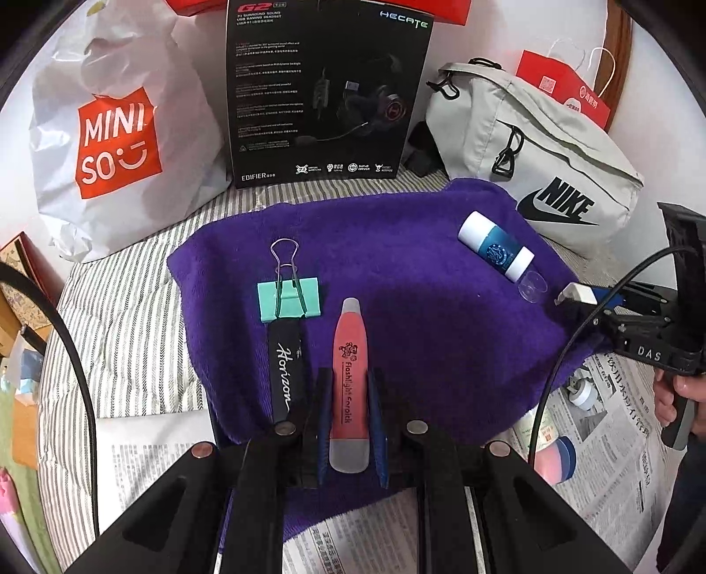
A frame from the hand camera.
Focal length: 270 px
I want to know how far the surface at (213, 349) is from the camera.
Approximately 13.6 centimeters.
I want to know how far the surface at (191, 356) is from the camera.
Approximately 12.7 centimeters.
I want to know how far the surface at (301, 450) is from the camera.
Approximately 7.2 centimeters.
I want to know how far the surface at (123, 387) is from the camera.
Approximately 14.1 centimeters.
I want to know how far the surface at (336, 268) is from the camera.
Approximately 21.7 centimeters.
